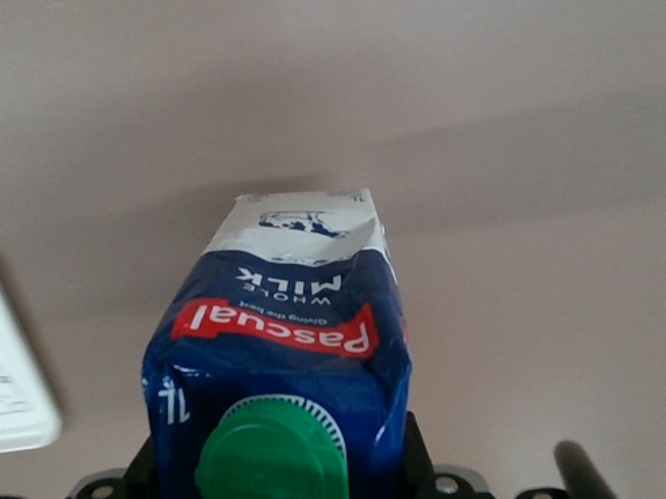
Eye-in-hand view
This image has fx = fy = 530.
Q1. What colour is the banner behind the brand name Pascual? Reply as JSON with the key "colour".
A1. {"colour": "red"}

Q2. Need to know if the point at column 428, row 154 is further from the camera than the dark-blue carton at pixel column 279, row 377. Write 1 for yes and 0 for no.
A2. 1

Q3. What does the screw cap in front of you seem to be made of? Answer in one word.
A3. Plastic

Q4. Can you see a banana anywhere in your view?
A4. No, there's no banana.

